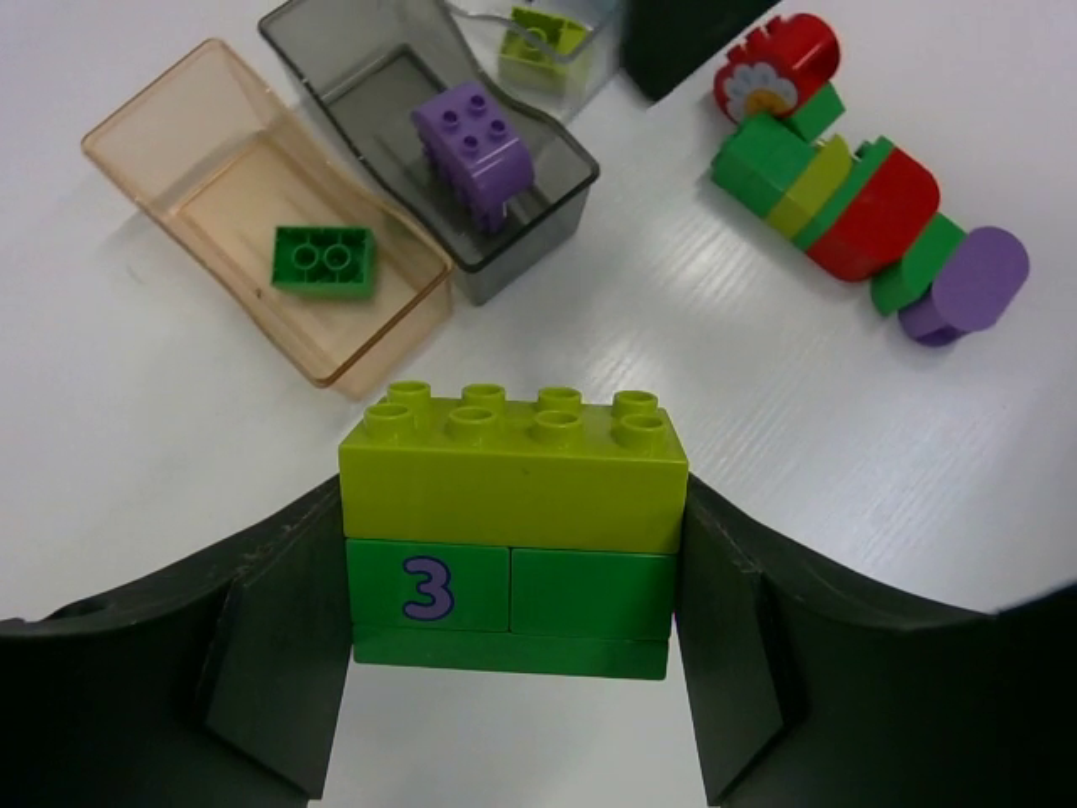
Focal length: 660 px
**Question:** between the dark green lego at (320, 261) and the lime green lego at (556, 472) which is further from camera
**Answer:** the dark green lego

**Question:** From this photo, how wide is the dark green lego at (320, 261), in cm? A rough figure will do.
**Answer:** 4cm

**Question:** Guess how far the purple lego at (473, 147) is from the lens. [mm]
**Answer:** 313mm

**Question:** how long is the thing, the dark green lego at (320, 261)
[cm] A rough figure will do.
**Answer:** 5cm

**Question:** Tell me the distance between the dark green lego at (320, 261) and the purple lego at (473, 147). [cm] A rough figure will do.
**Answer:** 10cm

